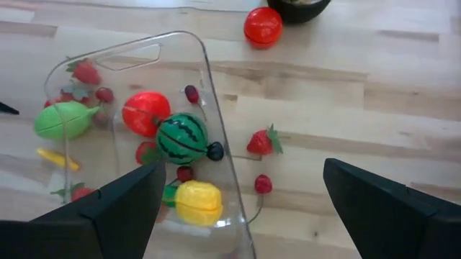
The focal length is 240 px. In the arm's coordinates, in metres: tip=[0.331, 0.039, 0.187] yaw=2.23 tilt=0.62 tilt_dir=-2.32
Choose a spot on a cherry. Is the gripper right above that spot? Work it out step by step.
Cherry: pixel (104, 93)
Spot straight below the gripper: (255, 181)
Gap right in the picture ≈ -0.210 m
Gap up in the picture ≈ 0.121 m
Picture right, in the arm's axes = (cos(yaw), sin(yaw)) = (cos(2.23), sin(2.23)) = (-0.612, 0.790)
Picture up, in the arm's axes = (-sin(yaw), cos(yaw)) = (-0.790, -0.612)
Move = gap right * picture right + gap up * picture up = -0.210 * (-0.612, 0.790) + 0.121 * (-0.790, -0.612) = (0.033, -0.240) m
New position = tip + move = (0.331, 0.039) + (0.033, -0.240) = (0.364, -0.201) m
Distance to move = sqrt(0.033^2 + (-0.240)^2) = 0.242 m
Lined up (within 0.02 m)? 0.242 >= 0.02, so no
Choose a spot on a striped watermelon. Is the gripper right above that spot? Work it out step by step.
Striped watermelon: pixel (181, 134)
Spot straight below the gripper: (255, 181)
Gap right in the picture ≈ -0.081 m
Gap up in the picture ≈ 0.050 m
Picture right, in the arm's axes = (cos(yaw), sin(yaw)) = (cos(2.23), sin(2.23)) = (-0.612, 0.790)
Picture up, in the arm's axes = (-sin(yaw), cos(yaw)) = (-0.790, -0.612)
Move = gap right * picture right + gap up * picture up = -0.081 * (-0.612, 0.790) + 0.050 * (-0.790, -0.612) = (0.010, -0.095) m
New position = tip + move = (0.331, 0.039) + (0.010, -0.095) = (0.341, -0.056) m
Distance to move = sqrt(0.010^2 + (-0.095)^2) = 0.096 m
Lined up (within 0.02 m)? 0.096 >= 0.02, so no
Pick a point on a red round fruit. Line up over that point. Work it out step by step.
Red round fruit: pixel (146, 110)
Spot straight below the gripper: (255, 181)
Gap right in the picture ≈ -0.129 m
Gap up in the picture ≈ 0.082 m
Picture right, in the arm's axes = (cos(yaw), sin(yaw)) = (cos(2.23), sin(2.23)) = (-0.612, 0.790)
Picture up, in the arm's axes = (-sin(yaw), cos(yaw)) = (-0.790, -0.612)
Move = gap right * picture right + gap up * picture up = -0.129 * (-0.612, 0.790) + 0.082 * (-0.790, -0.612) = (0.014, -0.152) m
New position = tip + move = (0.331, 0.039) + (0.014, -0.152) = (0.345, -0.113) m
Distance to move = sqrt(0.014^2 + (-0.152)^2) = 0.153 m
Lined up already (within 0.02 m)? 0.153 >= 0.02, so no
